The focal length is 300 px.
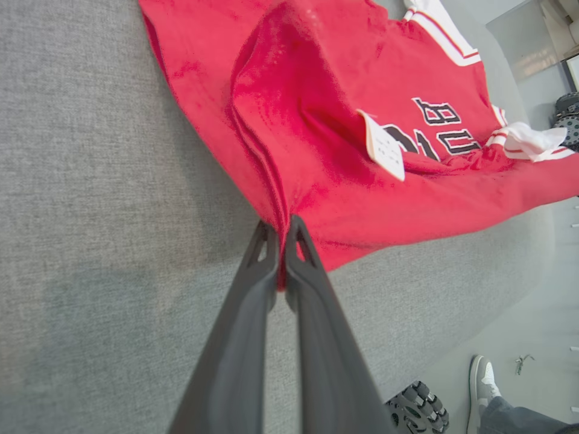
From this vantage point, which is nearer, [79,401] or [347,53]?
[79,401]

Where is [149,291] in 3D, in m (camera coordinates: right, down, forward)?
(-0.066, 0.035, 0.134)

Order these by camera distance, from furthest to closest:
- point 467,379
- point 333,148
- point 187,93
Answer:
point 467,379
point 333,148
point 187,93

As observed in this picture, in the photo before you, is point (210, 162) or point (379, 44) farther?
point (379, 44)

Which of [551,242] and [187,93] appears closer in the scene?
[187,93]

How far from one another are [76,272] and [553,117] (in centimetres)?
334.6

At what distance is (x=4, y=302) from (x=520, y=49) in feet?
10.492

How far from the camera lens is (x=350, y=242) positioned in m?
0.172

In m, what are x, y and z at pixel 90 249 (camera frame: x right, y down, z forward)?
(-0.087, 0.014, 0.122)

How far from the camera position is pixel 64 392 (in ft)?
0.371

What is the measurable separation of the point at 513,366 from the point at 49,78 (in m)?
1.565

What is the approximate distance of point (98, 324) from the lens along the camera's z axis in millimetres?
122

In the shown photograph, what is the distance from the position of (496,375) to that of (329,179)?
4.229 ft

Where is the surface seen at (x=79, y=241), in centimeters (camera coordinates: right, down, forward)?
(-9.0, 1.1, 11.9)

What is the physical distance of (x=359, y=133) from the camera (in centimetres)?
17.4

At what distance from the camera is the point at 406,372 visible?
0.256 meters

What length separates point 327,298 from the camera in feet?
0.241

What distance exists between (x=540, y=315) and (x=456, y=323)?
1519mm

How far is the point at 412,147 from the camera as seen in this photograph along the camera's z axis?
0.807 ft

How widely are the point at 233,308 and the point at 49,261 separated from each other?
0.318ft

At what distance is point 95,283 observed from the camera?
12.2cm

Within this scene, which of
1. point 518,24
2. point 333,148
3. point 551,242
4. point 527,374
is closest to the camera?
point 333,148

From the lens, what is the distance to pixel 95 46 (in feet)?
0.430
